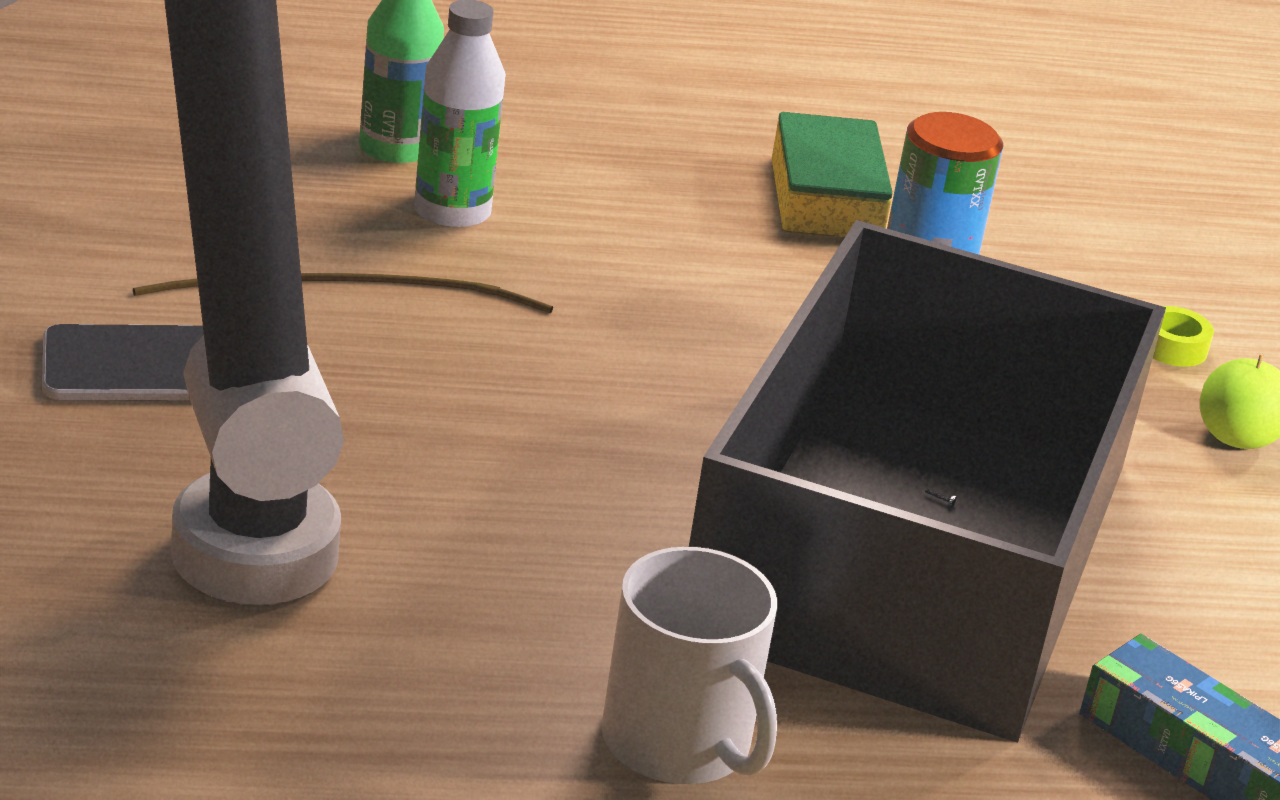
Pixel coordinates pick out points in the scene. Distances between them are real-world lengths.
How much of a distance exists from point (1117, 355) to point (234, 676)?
1.930 feet

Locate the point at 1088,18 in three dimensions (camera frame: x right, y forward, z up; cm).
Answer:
(38.7, 224.4, 32.9)

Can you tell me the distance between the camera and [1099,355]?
5.307 feet

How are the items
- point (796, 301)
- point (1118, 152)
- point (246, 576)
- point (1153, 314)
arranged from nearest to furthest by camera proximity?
point (246, 576), point (1153, 314), point (796, 301), point (1118, 152)

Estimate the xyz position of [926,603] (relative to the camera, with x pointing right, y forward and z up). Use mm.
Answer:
(153, 1392, -109)

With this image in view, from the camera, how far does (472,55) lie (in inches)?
68.89

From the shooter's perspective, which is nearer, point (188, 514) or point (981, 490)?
point (188, 514)

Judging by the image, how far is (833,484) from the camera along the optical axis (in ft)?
5.239

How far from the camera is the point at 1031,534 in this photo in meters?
1.578

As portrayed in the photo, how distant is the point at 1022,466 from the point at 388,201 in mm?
494

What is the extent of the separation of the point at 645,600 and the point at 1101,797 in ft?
0.872

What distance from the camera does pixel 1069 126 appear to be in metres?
2.062

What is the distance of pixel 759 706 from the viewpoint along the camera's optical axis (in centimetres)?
130.1

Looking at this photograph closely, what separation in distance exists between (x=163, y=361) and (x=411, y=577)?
24.9 cm

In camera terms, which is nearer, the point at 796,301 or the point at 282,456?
the point at 282,456

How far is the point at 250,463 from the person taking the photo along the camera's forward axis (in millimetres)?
1384

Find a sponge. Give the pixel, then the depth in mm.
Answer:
[829,174], 1858 mm

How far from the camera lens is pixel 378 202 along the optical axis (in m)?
1.826
